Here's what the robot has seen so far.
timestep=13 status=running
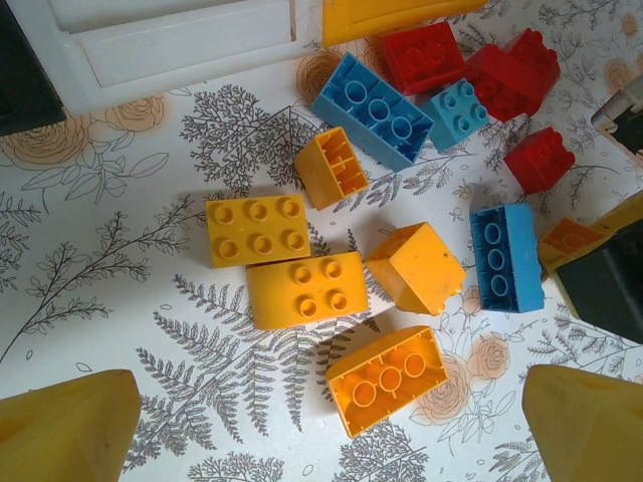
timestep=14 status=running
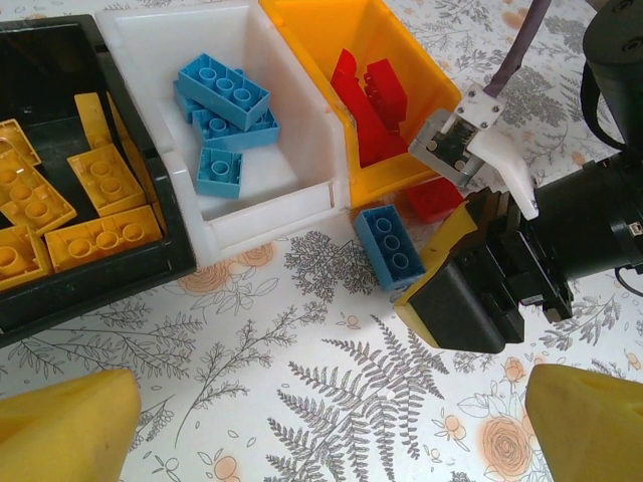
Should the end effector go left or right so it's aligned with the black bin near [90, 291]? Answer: left
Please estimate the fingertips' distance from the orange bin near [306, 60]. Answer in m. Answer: 0.261
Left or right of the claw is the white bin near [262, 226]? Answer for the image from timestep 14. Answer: left
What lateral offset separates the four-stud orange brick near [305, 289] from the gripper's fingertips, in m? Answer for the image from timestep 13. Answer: 0.012 left
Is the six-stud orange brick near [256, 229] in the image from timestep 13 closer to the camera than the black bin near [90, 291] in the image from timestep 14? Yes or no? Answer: yes
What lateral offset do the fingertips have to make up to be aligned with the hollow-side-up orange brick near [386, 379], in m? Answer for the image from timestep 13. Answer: 0.031 right
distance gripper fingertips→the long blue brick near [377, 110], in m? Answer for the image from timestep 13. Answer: 0.169
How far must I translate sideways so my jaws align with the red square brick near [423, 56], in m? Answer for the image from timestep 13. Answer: 0.055 right
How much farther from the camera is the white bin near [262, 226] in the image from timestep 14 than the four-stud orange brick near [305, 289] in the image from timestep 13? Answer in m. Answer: 0.074
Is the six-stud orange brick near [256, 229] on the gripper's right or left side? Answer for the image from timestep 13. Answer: left
